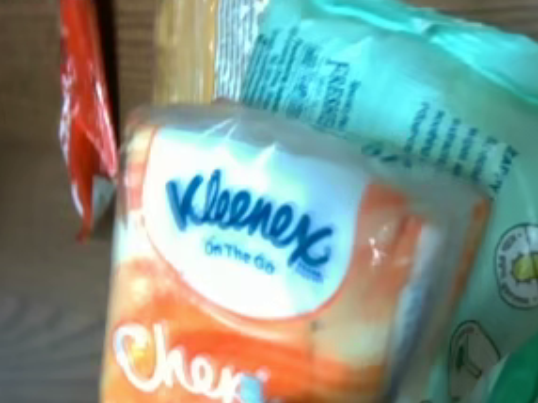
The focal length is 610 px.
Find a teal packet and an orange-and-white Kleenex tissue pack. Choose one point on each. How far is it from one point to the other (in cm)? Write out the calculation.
Teal packet: at (433, 87), depth ≈ 9.6 cm
Orange-and-white Kleenex tissue pack: at (296, 247), depth ≈ 8.2 cm
Difference across the image ≈ 3.2 cm
Depth difference = 9.6 - 8.2 = 1.4 cm
Total distance = √(difference across the image² + depth difference²) = √(3.2² + 1.4²) = 3.5 cm
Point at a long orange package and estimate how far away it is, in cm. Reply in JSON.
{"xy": [87, 121], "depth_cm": 27.5}
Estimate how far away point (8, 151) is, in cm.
32.2
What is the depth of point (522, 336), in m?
0.094
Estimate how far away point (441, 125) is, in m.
0.095
